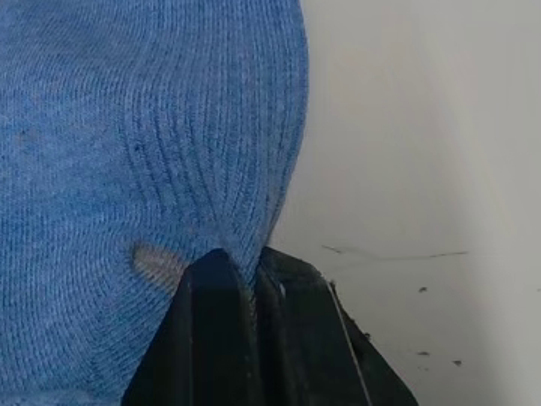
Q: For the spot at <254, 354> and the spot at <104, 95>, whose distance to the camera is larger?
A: The spot at <104, 95>
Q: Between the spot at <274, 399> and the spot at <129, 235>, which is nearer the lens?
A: The spot at <274, 399>
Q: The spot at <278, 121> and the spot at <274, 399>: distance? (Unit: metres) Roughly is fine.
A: 0.06 m
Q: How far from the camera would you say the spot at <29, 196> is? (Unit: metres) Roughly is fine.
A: 0.11 m
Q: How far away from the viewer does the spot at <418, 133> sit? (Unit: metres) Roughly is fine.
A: 0.11 m
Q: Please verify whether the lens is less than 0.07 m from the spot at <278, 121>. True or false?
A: False
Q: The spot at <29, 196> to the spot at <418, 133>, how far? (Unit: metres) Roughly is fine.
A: 0.07 m
